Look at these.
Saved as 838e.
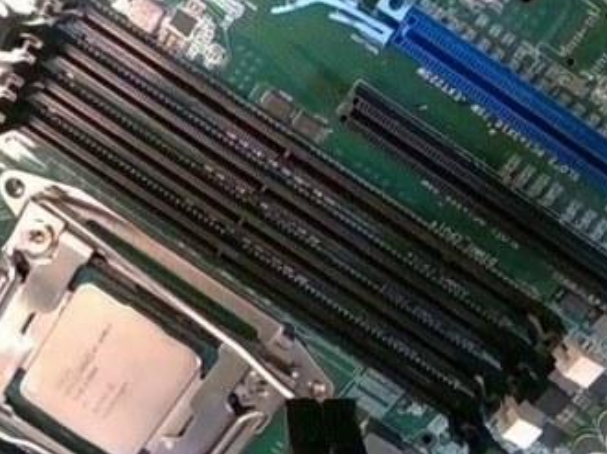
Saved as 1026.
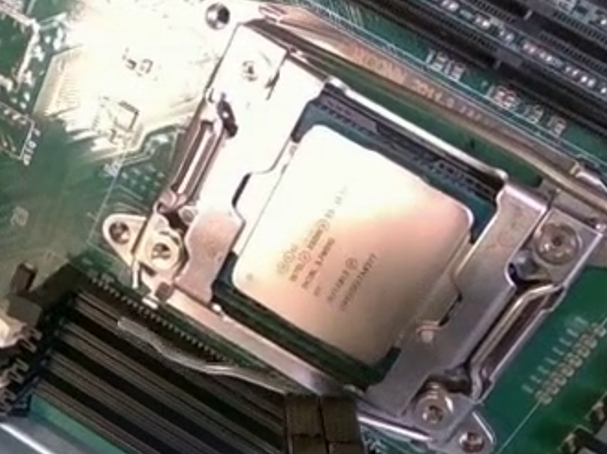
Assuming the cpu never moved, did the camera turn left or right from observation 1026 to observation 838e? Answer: Right.
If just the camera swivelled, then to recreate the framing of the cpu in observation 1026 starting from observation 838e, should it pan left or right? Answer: Left.
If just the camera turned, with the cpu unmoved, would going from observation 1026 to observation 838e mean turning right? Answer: Yes.
